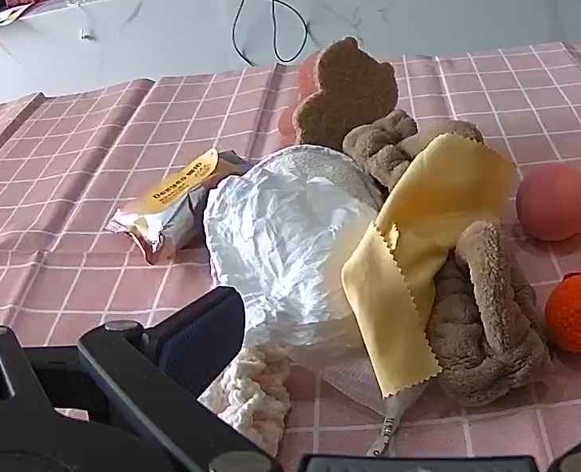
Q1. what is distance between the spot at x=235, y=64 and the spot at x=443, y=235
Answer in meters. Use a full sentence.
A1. The distance of the spot at x=235, y=64 from the spot at x=443, y=235 is about 1.46 meters.

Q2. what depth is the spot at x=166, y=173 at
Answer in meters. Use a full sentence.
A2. From where the picture was taken, the spot at x=166, y=173 is about 0.54 meters away.

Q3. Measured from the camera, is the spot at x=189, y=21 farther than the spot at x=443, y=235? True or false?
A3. true

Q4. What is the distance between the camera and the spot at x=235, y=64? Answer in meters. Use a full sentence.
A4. The spot at x=235, y=64 is at a depth of 1.68 meters.

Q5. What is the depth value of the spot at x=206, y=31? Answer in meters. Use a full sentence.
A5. The spot at x=206, y=31 has a depth from the camera of 1.63 meters.

